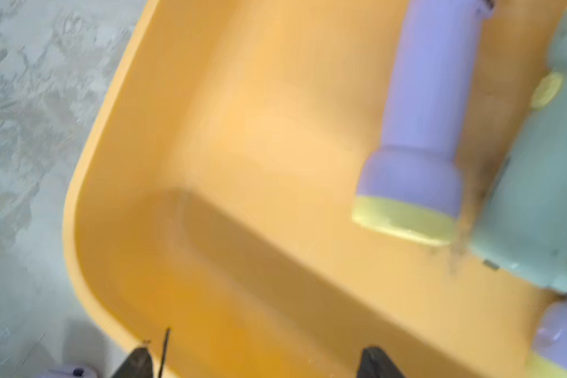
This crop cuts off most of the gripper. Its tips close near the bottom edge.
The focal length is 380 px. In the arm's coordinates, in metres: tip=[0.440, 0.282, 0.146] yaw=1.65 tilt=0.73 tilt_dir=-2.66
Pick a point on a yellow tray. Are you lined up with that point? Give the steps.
Yellow tray: pixel (249, 119)
Where the gripper would land if lowered straight down: (331, 304)
Offset right in the picture ~ -0.049 m
Offset up in the picture ~ 0.104 m
Picture right, in the arm's axes = (cos(yaw), sin(yaw)) = (cos(1.65), sin(1.65)) = (-0.079, 0.997)
Picture up, in the arm's axes = (-sin(yaw), cos(yaw)) = (-0.997, -0.079)
Move = offset right * picture right + offset up * picture up = -0.049 * (-0.079, 0.997) + 0.104 * (-0.997, -0.079) = (-0.100, -0.057) m
New position = tip + move = (0.440, 0.282) + (-0.100, -0.057) = (0.340, 0.225) m
Distance to move = sqrt((-0.100)**2 + (-0.057)**2) = 0.115 m
Lined up (within 0.02 m)? 0.115 >= 0.02, so no
